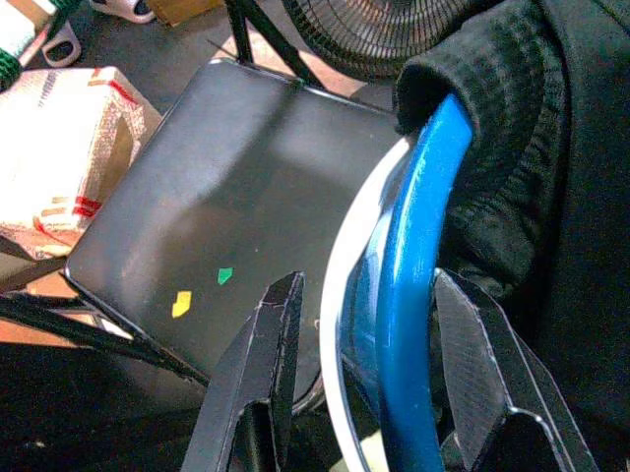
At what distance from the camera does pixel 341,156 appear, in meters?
approx. 0.473 m
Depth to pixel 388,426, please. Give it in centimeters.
approx. 10.0 cm
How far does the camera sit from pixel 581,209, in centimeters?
approx. 14.2 cm
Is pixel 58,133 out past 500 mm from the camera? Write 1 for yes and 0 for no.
1
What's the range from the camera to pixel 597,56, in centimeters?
approx. 12.1 cm
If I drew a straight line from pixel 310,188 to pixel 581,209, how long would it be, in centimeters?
approx. 34.4 cm
